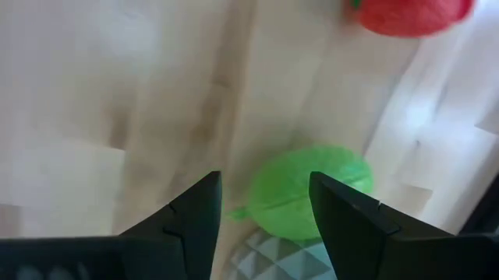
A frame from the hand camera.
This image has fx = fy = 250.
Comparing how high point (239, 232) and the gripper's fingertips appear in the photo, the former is lower.
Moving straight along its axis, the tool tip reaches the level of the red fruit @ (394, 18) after 3 centimetres.
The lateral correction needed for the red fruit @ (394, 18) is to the right.
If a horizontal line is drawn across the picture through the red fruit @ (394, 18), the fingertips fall below it.
